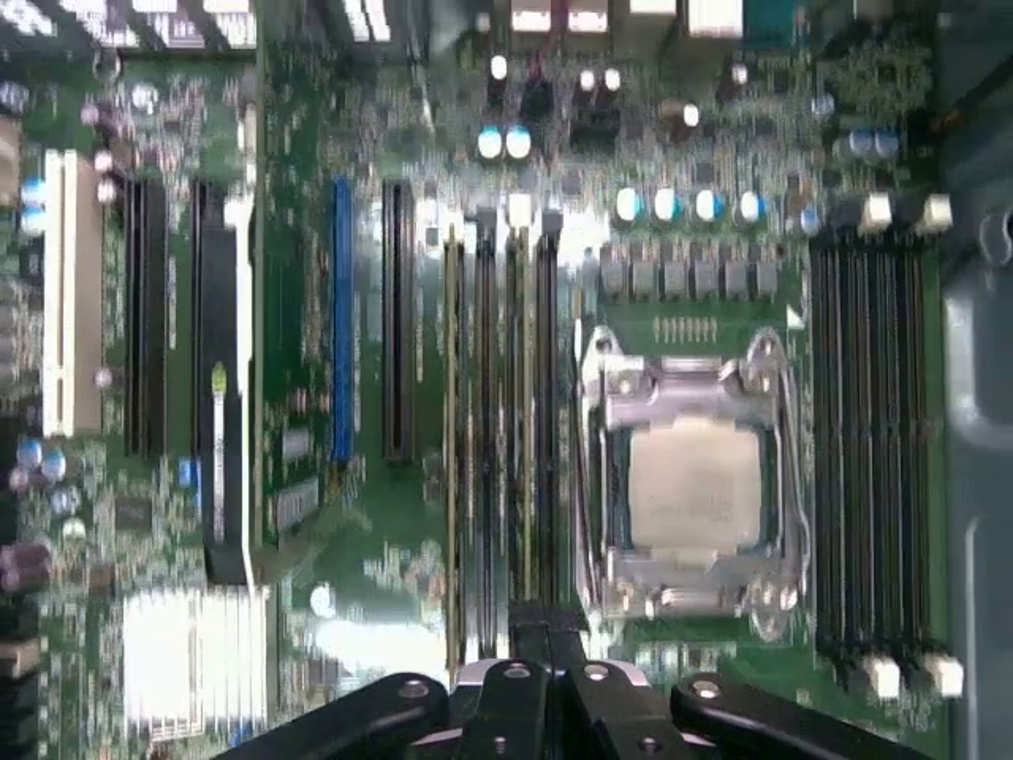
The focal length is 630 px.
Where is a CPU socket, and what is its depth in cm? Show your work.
Position in the image: (690, 523)
Edges: (689, 613), (694, 358)
Apparent size = √((694 − 689)² + (613 − 358)²) = 255 px
Actual size ≈ 8.4 cm
Depth = focal length × actual size ÷ apparent size = 630 × 8.4 ÷ 255 = 20.8 cm
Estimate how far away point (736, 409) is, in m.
0.205
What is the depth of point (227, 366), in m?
0.137
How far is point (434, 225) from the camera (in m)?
0.208
